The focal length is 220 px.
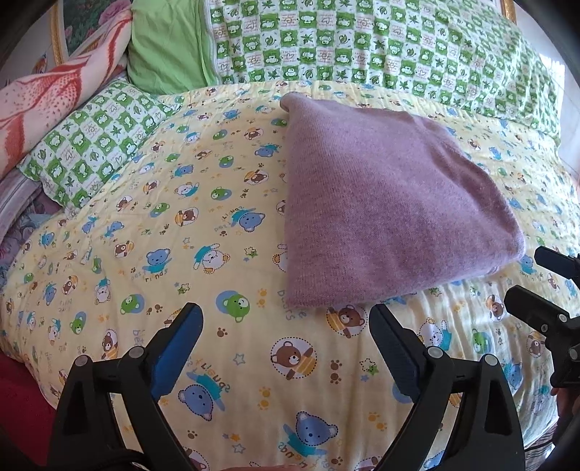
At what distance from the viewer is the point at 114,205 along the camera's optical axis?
0.29 m

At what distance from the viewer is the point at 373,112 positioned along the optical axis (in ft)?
0.91

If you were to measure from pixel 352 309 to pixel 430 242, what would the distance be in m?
0.08

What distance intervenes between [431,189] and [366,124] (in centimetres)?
11.8

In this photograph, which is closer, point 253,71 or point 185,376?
point 185,376

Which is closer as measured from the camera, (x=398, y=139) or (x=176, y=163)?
(x=398, y=139)

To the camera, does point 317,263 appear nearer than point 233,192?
Yes

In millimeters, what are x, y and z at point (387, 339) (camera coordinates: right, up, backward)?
(45, -43, -87)

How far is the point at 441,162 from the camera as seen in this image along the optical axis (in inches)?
7.59

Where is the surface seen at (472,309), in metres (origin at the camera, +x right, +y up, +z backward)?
(0.183, -0.064, -0.156)

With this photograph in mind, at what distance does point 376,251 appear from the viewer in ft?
0.52

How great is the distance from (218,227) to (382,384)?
21.9 centimetres

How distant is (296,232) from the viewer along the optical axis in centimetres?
18.0

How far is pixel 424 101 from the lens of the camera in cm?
38.9

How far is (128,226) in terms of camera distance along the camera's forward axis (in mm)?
254

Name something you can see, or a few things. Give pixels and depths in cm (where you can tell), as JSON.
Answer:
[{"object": "folded purple knit garment", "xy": [381, 203], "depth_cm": 16.3}, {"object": "large green-checked pillow", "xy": [363, 44]}, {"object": "yellow bear-print bed cover", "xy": [181, 254], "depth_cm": 22.0}]

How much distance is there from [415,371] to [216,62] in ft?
2.10

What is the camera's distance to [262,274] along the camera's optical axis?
0.658 ft
